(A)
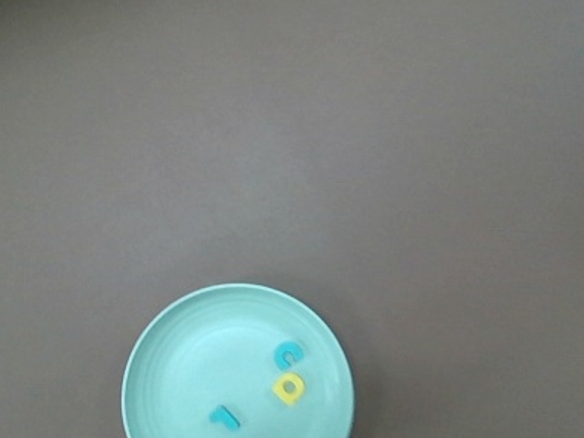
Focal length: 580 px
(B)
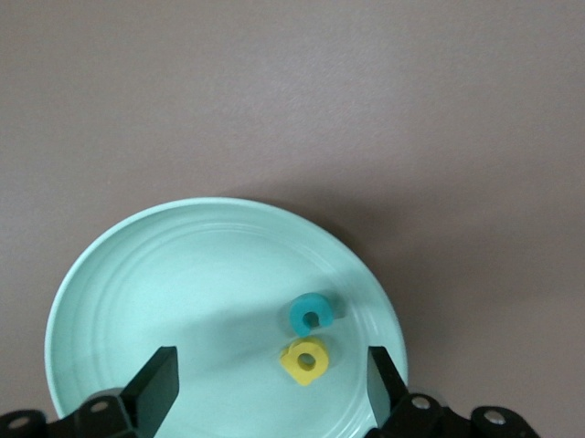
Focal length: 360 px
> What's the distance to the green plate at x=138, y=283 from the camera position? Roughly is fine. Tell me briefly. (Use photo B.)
Estimated at 204mm.
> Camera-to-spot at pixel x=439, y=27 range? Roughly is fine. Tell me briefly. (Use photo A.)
Approximately 554mm.
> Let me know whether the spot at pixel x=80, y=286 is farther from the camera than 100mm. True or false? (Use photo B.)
True.
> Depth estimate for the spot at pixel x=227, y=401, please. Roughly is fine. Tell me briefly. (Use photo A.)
I'd say 508mm.
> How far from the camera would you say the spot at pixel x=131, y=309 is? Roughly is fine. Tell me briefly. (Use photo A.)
The depth is 518mm.
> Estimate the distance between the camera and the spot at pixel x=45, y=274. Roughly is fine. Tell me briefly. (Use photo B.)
About 215mm.
